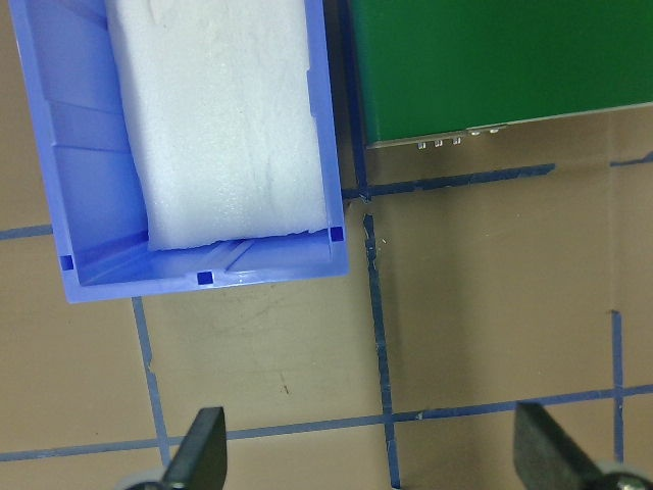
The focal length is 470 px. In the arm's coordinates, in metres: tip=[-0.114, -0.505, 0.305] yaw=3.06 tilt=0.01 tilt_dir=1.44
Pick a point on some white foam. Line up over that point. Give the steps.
White foam: pixel (220, 125)
Where the gripper would land: (344, 267)
Offset right in the image: about -0.102 m
Offset up in the image: about 0.134 m
Image right, in the arm's axes = (cos(yaw), sin(yaw)) = (cos(3.06), sin(3.06)) = (-0.997, 0.082)
Image up, in the arm's axes = (-sin(yaw), cos(yaw)) = (-0.082, -0.997)
Move = offset right * image right + offset up * image up = -0.102 * (-0.997, 0.082) + 0.134 * (-0.082, -0.997) = (0.091, -0.142) m
New position = tip + move = (-0.114, -0.505) + (0.091, -0.142) = (-0.023, -0.647) m
Distance to move = sqrt(0.091^2 + (-0.142)^2) = 0.169 m
Lined up before the move (within 0.02 m)? 0.169 >= 0.02, so no
